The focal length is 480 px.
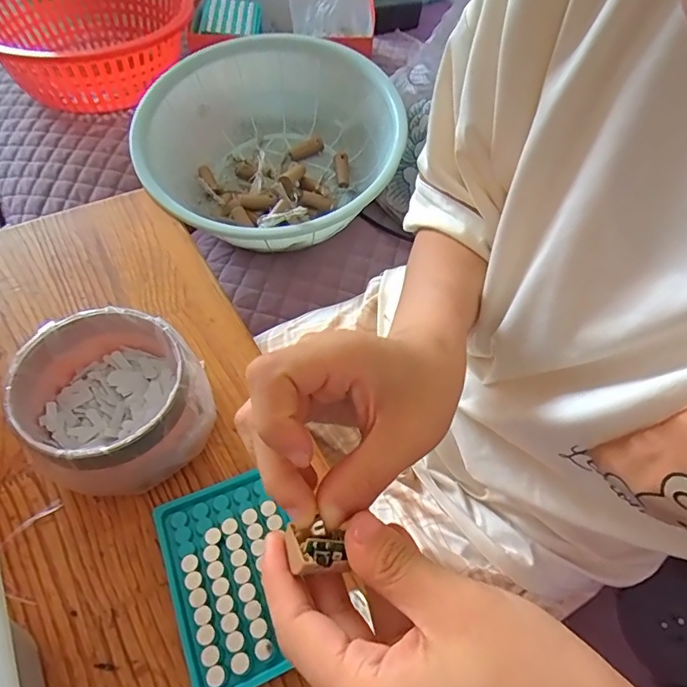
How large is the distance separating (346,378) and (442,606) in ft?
0.27

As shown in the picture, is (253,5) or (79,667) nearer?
(79,667)

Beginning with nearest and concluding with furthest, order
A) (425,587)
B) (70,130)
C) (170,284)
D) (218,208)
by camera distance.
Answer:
(425,587), (170,284), (218,208), (70,130)

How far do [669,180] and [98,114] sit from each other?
0.78 m

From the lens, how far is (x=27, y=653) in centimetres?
30.5

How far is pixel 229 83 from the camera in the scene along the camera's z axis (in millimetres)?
659

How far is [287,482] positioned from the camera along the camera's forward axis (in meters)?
0.17

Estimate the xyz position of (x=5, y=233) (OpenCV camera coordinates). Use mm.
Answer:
(-351, -114, 502)

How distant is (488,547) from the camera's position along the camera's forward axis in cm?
36.8

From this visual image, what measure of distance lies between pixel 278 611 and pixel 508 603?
0.07 metres

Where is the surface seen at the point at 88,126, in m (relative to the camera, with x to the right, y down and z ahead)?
(-0.384, -0.326, 0.727)

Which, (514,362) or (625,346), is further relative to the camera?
(514,362)

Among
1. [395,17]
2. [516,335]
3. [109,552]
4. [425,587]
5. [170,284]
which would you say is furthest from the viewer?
[395,17]

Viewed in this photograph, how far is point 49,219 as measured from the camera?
0.51 m

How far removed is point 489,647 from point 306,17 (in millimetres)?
918

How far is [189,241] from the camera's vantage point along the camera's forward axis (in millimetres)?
520

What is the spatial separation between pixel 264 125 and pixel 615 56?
589mm

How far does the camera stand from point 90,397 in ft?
1.24

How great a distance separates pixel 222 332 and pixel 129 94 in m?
0.52

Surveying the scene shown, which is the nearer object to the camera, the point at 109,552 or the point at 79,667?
the point at 79,667

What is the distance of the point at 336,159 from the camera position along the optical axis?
67.2cm

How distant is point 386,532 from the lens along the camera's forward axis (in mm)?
173

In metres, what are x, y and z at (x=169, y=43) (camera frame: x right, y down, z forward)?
(-0.251, -0.431, 0.696)
